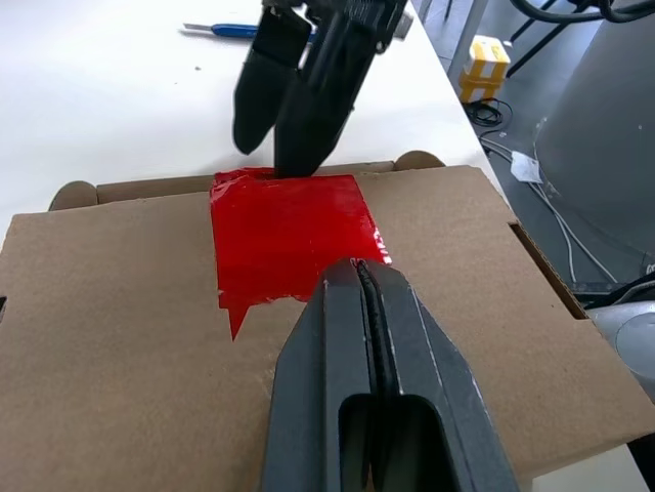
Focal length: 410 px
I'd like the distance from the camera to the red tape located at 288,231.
13 cm
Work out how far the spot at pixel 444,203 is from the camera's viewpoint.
14 cm
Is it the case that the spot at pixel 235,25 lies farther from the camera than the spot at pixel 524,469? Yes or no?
yes
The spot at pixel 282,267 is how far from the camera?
12 cm
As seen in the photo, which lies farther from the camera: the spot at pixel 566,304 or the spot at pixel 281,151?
the spot at pixel 281,151
